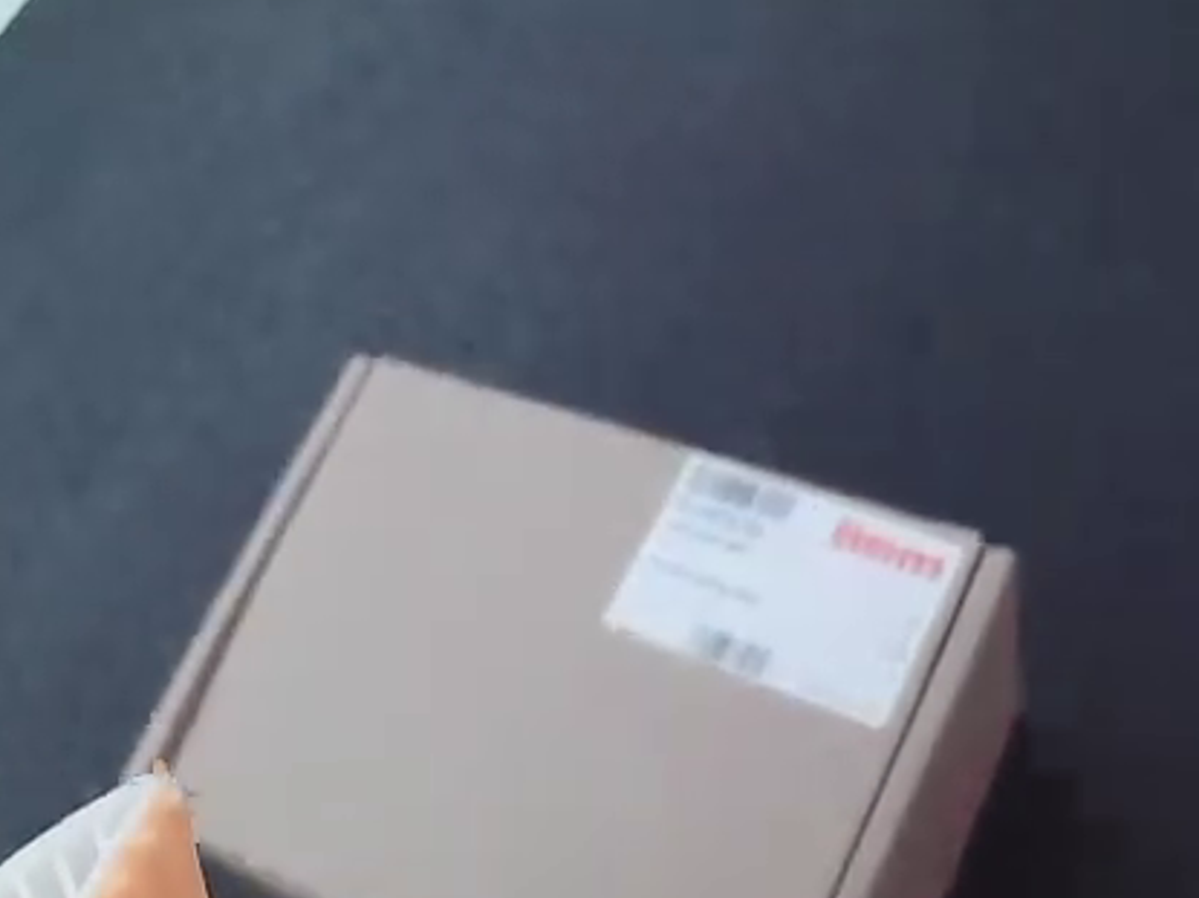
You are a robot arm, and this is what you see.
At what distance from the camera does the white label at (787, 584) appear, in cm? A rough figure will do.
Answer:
34
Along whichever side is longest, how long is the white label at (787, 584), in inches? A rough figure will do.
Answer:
3
